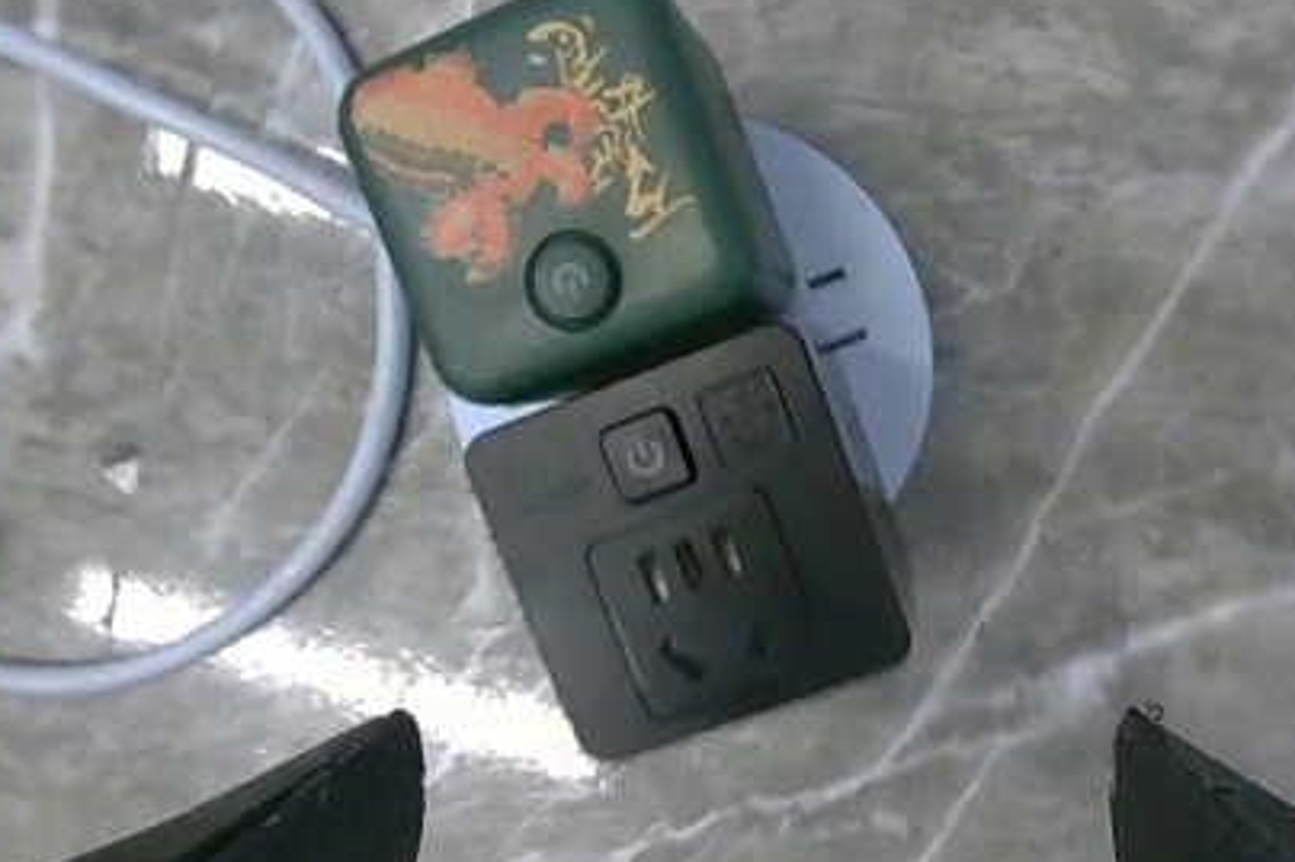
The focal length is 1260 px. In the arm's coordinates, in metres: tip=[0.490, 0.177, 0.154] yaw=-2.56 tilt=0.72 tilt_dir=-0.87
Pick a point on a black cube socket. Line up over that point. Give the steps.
Black cube socket: pixel (690, 530)
Where the gripper would land: (810, 651)
Error right in the picture ~ -0.019 m
Error up in the picture ~ 0.020 m
Picture right, in the arm's axes = (cos(yaw), sin(yaw)) = (cos(-2.56), sin(-2.56)) = (-0.836, -0.549)
Picture up, in the arm's axes = (-sin(yaw), cos(yaw)) = (0.549, -0.836)
Move = error right * picture right + error up * picture up = -0.019 * (-0.836, -0.549) + 0.020 * (0.549, -0.836) = (0.027, -0.006) m
Target = tip + move = (0.490, 0.177) + (0.027, -0.006) = (0.517, 0.171) m
Distance to move = sqrt(0.027**2 + (-0.006)**2) = 0.028 m
Lined up before the move (within 0.02 m)? 0.028 >= 0.02, so no
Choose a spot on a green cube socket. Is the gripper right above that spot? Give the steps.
Green cube socket: pixel (556, 165)
Where the gripper would land: (810, 651)
Error right in the picture ~ -0.040 m
Error up in the picture ~ 0.076 m
Picture right, in the arm's axes = (cos(yaw), sin(yaw)) = (cos(-2.56), sin(-2.56)) = (-0.836, -0.549)
Picture up, in the arm's axes = (-sin(yaw), cos(yaw)) = (0.549, -0.836)
Move = error right * picture right + error up * picture up = -0.040 * (-0.836, -0.549) + 0.076 * (0.549, -0.836) = (0.075, -0.042) m
Target = tip + move = (0.490, 0.177) + (0.075, -0.042) = (0.565, 0.135) m
Distance to move = sqrt(0.075**2 + (-0.042)**2) = 0.086 m
Lined up (within 0.02 m)? 0.086 >= 0.02, so no
